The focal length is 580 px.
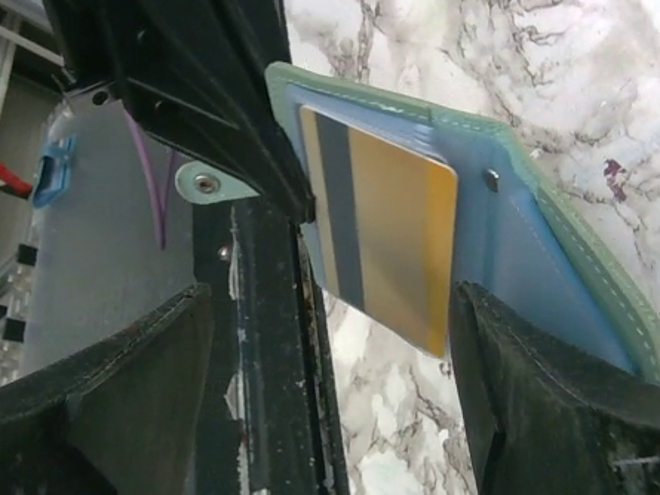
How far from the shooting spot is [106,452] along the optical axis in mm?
88

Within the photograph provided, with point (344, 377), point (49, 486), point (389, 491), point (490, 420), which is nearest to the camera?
point (49, 486)

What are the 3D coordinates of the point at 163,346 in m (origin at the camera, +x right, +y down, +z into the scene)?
(-0.031, 0.019, 0.112)

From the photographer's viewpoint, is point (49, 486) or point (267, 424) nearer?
point (49, 486)

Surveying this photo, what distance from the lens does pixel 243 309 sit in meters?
0.474

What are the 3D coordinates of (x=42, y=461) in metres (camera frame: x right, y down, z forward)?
(-0.034, 0.025, 0.071)

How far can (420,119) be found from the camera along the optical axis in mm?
146

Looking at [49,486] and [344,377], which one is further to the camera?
[344,377]

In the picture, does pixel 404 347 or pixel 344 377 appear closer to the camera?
pixel 404 347

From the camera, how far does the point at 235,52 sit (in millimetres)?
181

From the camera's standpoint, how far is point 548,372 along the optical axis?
0.281 feet

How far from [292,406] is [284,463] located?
0.120ft

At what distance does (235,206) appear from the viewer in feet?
1.730

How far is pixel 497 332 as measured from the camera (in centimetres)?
10.6

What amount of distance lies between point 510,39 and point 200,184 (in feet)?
0.784

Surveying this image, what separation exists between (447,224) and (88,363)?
99 mm

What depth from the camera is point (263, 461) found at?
41.0 centimetres

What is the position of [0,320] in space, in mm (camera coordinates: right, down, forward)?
(-447, 99, 810)

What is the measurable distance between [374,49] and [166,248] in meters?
0.290

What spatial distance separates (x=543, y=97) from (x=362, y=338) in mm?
186

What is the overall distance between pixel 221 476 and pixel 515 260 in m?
0.360

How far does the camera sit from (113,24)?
18.4 cm

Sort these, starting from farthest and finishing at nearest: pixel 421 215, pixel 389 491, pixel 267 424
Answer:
1. pixel 267 424
2. pixel 389 491
3. pixel 421 215
